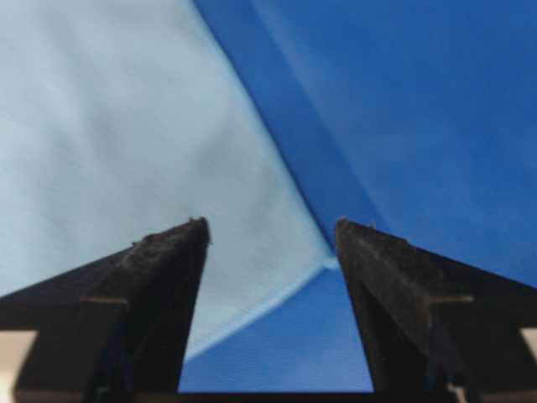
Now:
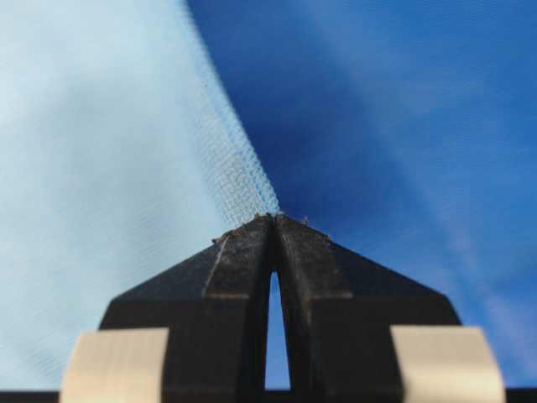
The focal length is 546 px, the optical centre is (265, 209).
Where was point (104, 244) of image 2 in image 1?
hidden
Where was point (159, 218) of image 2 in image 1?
hidden
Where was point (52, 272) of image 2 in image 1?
hidden
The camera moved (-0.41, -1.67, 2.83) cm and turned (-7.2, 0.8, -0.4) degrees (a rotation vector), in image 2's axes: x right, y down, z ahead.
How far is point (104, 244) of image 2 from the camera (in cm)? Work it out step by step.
Match in image 1: hidden, so can't triangulate
Depth ~ 20.6 cm
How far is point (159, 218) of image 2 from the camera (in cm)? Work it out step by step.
Match in image 1: hidden, so can't triangulate
Depth ~ 20.4 cm
